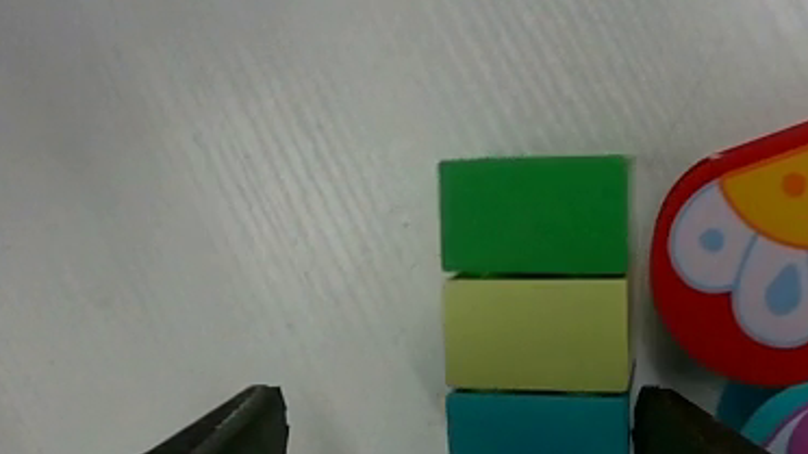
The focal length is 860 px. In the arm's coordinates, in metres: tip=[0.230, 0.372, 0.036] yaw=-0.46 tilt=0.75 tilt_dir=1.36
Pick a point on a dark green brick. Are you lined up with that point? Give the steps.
Dark green brick: at (546, 213)
Going straight down, the gripper lands at: (456, 404)
Offset right in the picture ≈ 0.016 m
Offset up in the picture ≈ 0.033 m
Picture right, in the arm's axes = (cos(yaw), sin(yaw)) = (cos(-0.46), sin(-0.46)) = (0.896, -0.444)
Picture up, in the arm's axes = (-sin(yaw), cos(yaw)) = (0.444, 0.896)
Move = offset right × picture right + offset up × picture up = 0.016 × (0.896, -0.444) + 0.033 × (0.444, 0.896) = (0.029, 0.022) m
Goal = tip + move = (0.230, 0.372) + (0.029, 0.022) = (0.259, 0.394) m
Distance to move = √(0.029² + 0.022²) = 0.036 m
Lined up (within 0.02 m)? 0.036 ≥ 0.02, so no
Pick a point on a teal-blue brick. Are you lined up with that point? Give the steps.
Teal-blue brick: at (522, 450)
Going straight down, the gripper lands at: (456, 404)
Offset right in the picture ≈ 0.012 m
Offset up in the picture ≈ -0.008 m
Picture right, in the arm's axes = (cos(yaw), sin(yaw)) = (cos(-0.46), sin(-0.46)) = (0.896, -0.444)
Picture up, in the arm's axes = (-sin(yaw), cos(yaw)) = (0.444, 0.896)
Move = offset right × picture right + offset up × picture up = 0.012 × (0.896, -0.444) + (-0.008) × (0.444, 0.896) = (0.007, -0.012) m
Goal = tip + move = (0.230, 0.372) + (0.007, -0.012) = (0.237, 0.360) m
Distance to move = √(0.007² + (-0.012)²) = 0.014 m
Lined up (within 0.02 m)? 0.014 < 0.02, so yes
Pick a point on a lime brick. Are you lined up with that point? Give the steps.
Lime brick: at (518, 333)
Going straight down, the gripper lands at: (456, 404)
Offset right in the picture ≈ 0.011 m
Offset up in the picture ≈ 0.013 m
Picture right, in the arm's axes = (cos(yaw), sin(yaw)) = (cos(-0.46), sin(-0.46)) = (0.896, -0.444)
Picture up, in the arm's axes = (-sin(yaw), cos(yaw)) = (0.444, 0.896)
Move = offset right × picture right + offset up × picture up = 0.011 × (0.896, -0.444) + 0.013 × (0.444, 0.896) = (0.016, 0.007) m
Goal = tip + move = (0.230, 0.372) + (0.016, 0.007) = (0.246, 0.379) m
Distance to move = √(0.016² + 0.007²) = 0.017 m
Lined up (within 0.02 m)? 0.017 < 0.02, so yes
